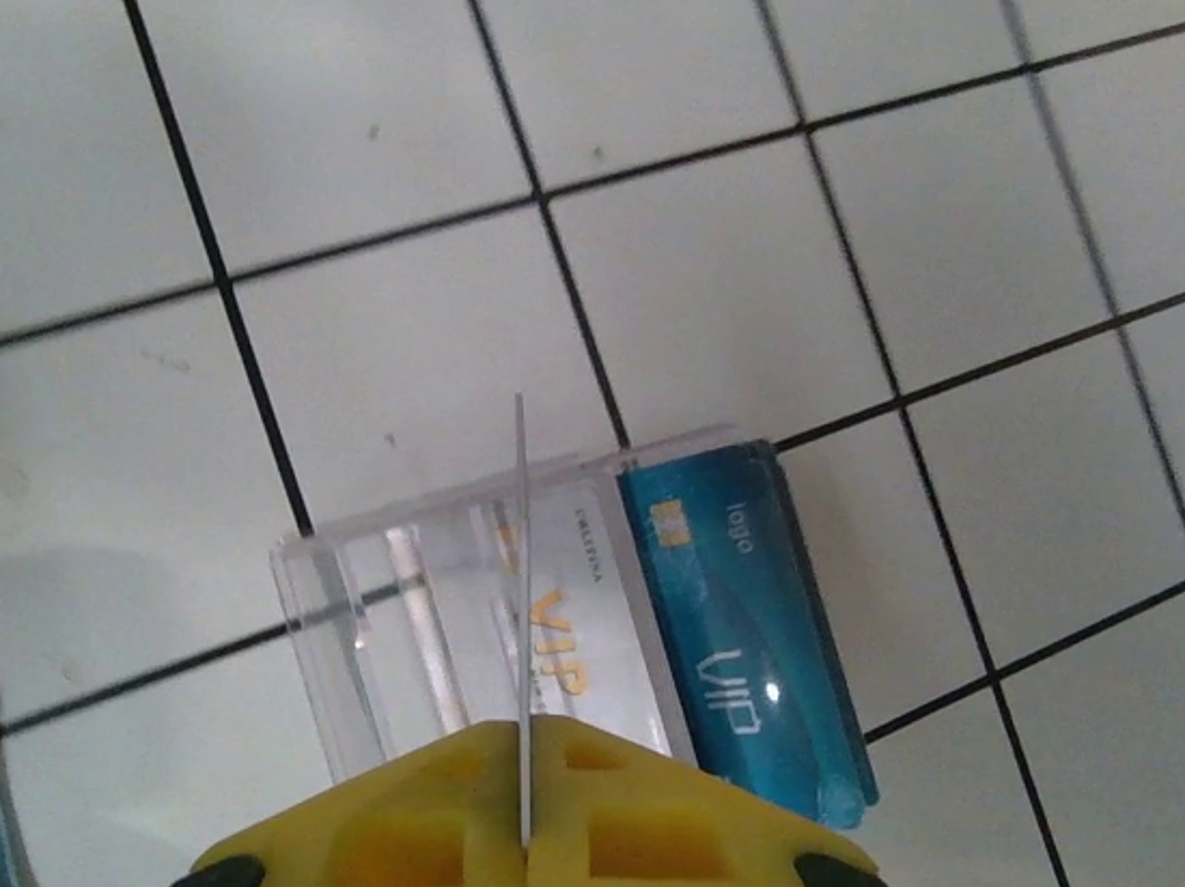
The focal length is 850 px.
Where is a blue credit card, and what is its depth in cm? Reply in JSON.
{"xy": [725, 558], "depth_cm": 20.0}
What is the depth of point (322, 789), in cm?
23.8
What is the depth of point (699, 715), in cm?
20.5
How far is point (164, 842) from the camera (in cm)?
22.8
